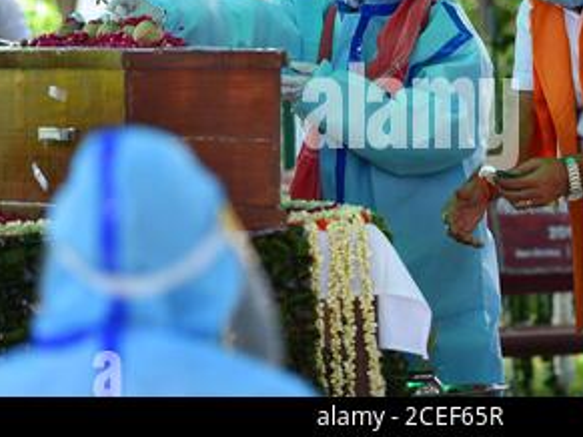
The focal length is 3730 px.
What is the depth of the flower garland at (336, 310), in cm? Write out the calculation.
Edge pixels: (323, 202), (337, 396)
True span ≈ 38.1 cm
Span in pixels = sqrt((337 - 323)^2 + (396 - 202)^2) = 195 px
Depth = focal length * true span / span in pixels = 3730 * 38.1 / 195 = 728.8 cm
